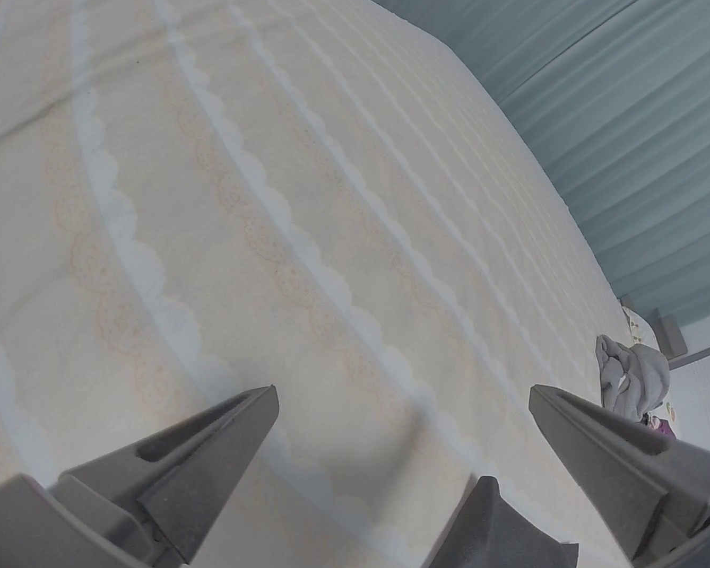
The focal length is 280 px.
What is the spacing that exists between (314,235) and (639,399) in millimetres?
565

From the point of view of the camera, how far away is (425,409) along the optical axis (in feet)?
0.514

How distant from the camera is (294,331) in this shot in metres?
0.135

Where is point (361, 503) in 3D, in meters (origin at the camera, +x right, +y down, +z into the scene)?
(-0.001, 0.106, 0.116)

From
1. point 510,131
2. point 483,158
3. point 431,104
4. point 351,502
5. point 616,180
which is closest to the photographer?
point 351,502

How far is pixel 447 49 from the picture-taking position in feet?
2.771

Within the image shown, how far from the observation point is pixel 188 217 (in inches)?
4.88

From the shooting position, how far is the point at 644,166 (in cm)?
78.8

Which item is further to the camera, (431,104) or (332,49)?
(431,104)

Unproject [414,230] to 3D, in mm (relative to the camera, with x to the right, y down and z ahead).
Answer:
(48, -43, 217)

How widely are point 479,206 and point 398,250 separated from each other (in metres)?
0.182

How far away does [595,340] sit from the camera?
427 mm

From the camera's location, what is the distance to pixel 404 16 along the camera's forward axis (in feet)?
3.809

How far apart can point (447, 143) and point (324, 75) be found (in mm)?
191

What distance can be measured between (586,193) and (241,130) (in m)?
1.576

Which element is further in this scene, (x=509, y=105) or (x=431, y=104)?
(x=509, y=105)

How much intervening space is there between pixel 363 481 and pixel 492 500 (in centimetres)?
8.0

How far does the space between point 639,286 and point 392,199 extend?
1756mm

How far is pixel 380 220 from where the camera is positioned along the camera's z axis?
0.198 meters

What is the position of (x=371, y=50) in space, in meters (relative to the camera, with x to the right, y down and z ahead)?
(0.011, -0.349, 0.331)

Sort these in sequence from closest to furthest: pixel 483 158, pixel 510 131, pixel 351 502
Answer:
pixel 351 502
pixel 483 158
pixel 510 131

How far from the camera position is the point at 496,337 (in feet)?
0.745

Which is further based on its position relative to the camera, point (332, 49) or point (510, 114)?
point (510, 114)
